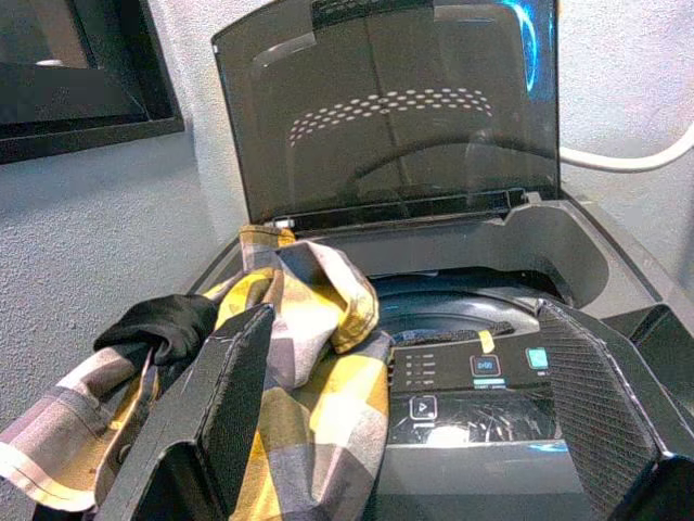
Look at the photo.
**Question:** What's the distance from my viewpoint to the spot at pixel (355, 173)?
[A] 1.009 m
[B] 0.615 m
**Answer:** [B] 0.615 m

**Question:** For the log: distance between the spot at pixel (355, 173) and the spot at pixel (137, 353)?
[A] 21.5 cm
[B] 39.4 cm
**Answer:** [B] 39.4 cm

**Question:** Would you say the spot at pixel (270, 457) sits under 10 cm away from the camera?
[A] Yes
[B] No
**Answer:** [B] No

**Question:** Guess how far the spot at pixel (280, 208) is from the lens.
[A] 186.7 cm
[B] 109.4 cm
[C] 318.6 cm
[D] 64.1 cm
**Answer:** [D] 64.1 cm

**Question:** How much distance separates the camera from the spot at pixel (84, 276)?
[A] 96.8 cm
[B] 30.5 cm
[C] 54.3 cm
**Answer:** [C] 54.3 cm

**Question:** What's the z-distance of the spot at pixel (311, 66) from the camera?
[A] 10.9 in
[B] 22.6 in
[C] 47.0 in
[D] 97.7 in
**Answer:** [B] 22.6 in

